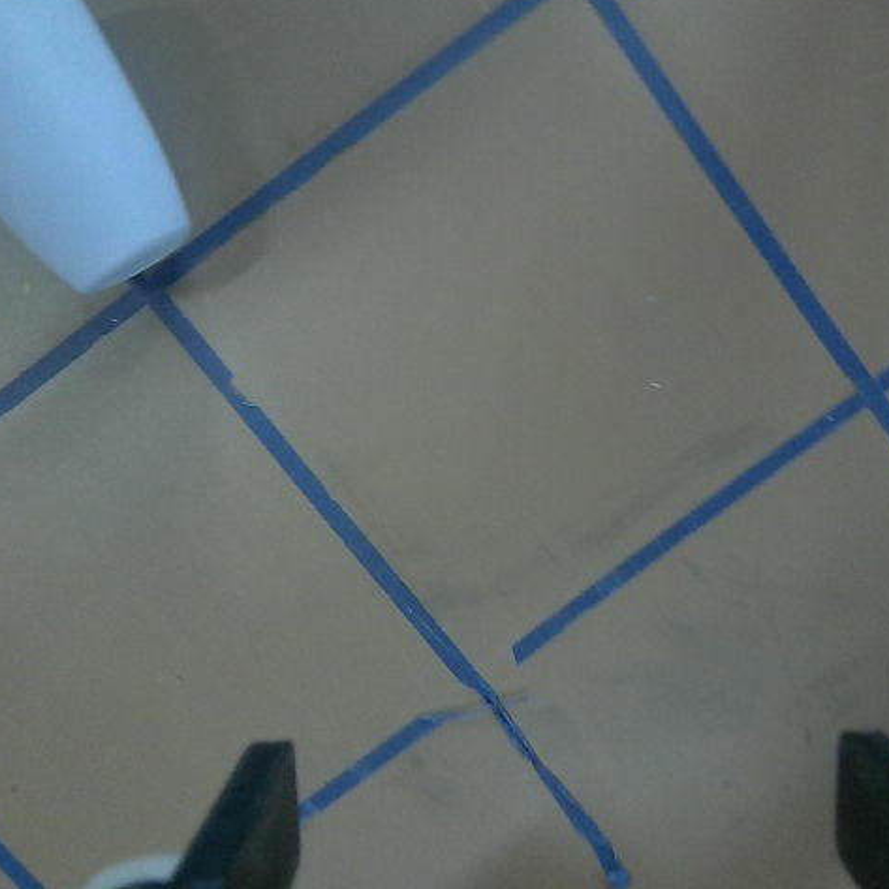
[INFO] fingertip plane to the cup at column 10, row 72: 6.8 in.
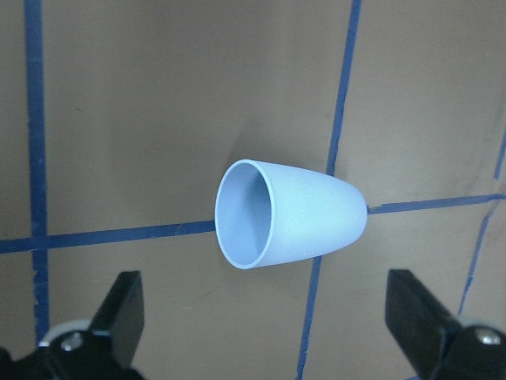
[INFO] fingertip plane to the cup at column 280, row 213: 4.3 in.
